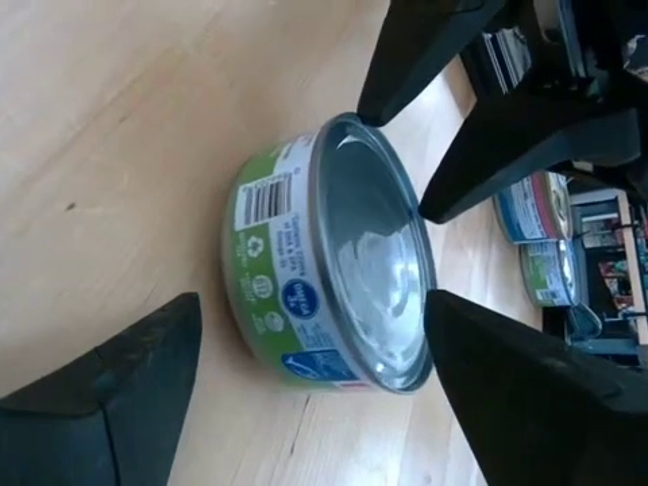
Is the tin seen at (307, 270) inside 1in of the manipulator's finger tips? Answer: Yes.
